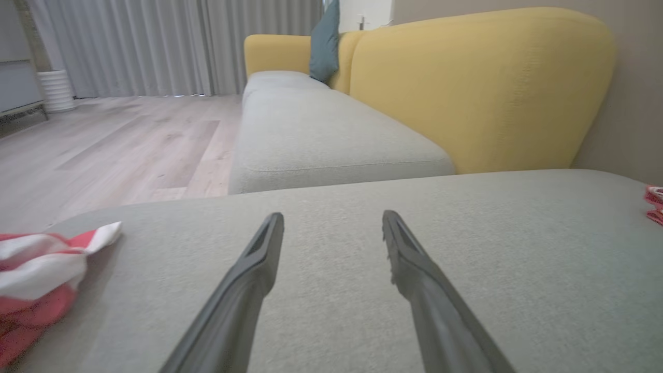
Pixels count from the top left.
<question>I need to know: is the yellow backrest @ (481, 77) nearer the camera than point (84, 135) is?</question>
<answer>yes</answer>
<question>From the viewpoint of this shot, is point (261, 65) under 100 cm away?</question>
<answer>no</answer>
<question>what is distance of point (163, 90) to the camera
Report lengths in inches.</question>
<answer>121.5 in</answer>
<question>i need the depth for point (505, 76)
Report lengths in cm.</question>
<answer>54.5 cm</answer>
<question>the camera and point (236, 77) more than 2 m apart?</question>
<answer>yes</answer>
